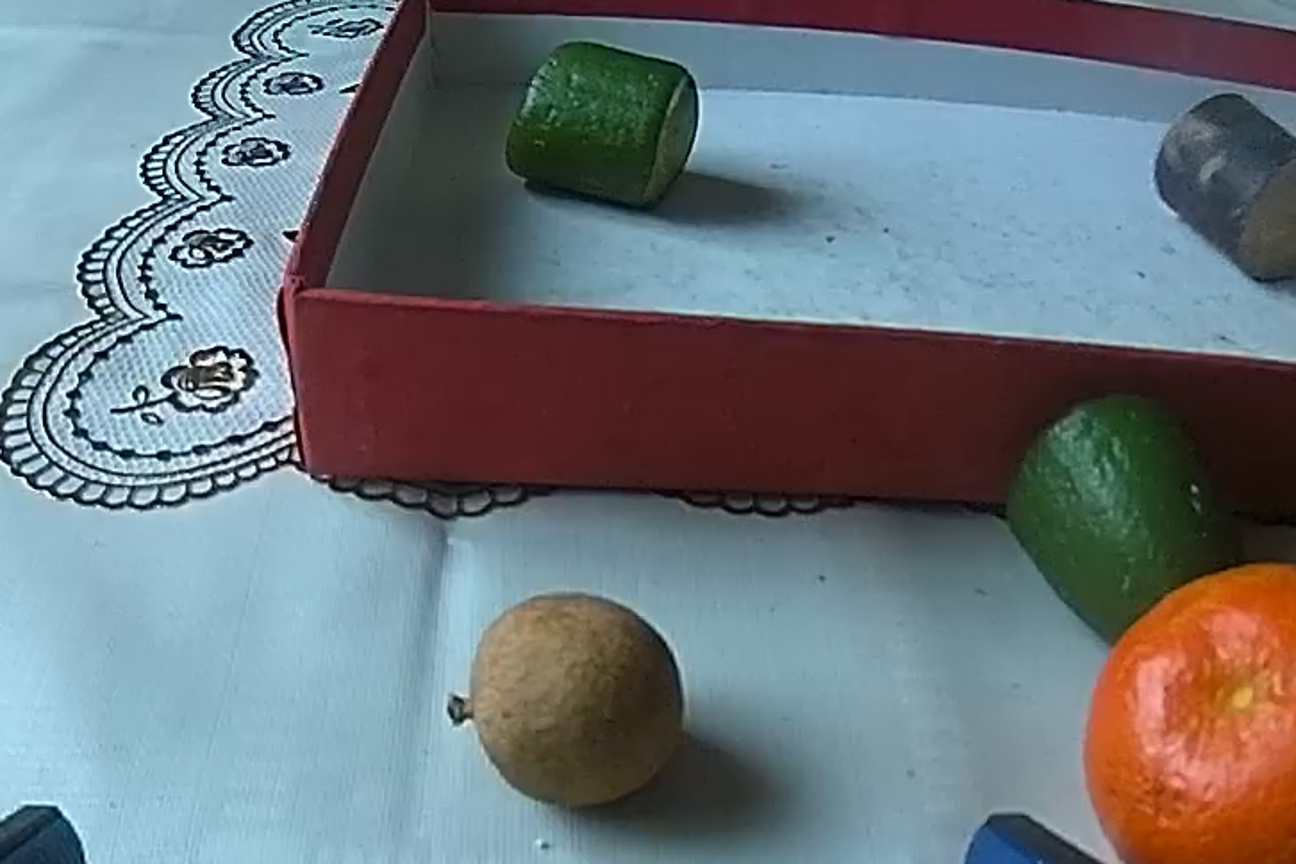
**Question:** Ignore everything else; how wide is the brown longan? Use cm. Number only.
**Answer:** 2.5

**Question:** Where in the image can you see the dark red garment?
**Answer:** Not visible.

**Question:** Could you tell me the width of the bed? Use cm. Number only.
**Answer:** Bed not found.

